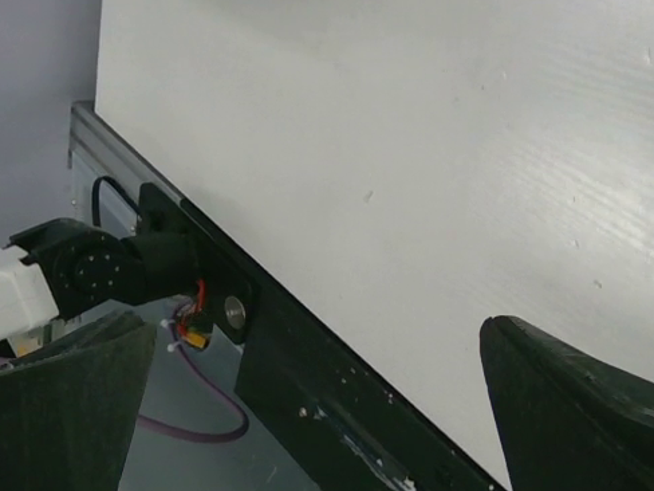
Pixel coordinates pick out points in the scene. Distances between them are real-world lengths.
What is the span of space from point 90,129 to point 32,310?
31.0 centimetres

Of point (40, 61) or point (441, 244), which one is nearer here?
point (441, 244)

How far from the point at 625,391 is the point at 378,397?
33.5 centimetres

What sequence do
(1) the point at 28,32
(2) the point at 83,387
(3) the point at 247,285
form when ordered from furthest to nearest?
1. (1) the point at 28,32
2. (3) the point at 247,285
3. (2) the point at 83,387

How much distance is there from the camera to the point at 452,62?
0.324m

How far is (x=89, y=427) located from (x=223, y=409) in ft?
1.601

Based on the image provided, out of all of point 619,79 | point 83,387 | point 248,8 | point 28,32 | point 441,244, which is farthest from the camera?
point 28,32

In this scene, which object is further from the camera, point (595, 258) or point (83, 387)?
point (595, 258)

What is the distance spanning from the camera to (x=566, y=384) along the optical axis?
0.098 m

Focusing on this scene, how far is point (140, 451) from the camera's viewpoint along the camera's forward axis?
76.3 cm

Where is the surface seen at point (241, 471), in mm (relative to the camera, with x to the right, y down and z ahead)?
(-85, 225, 573)

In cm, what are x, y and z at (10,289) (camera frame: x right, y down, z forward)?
(-23.8, 3.3, 43.0)

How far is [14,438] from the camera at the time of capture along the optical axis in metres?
0.084

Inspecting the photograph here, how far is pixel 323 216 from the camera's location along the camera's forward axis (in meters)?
0.424

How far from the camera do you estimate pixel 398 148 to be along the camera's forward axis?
1.189 ft

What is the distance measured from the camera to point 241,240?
0.503m

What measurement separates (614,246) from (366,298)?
17.4 cm

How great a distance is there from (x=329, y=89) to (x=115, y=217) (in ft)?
1.233

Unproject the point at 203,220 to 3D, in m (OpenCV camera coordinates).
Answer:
(-0.117, -0.023, 0.545)

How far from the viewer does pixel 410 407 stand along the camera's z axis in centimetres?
39.6

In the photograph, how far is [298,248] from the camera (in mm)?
451

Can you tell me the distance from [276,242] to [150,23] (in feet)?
0.851

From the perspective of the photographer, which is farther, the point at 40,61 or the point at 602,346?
the point at 40,61
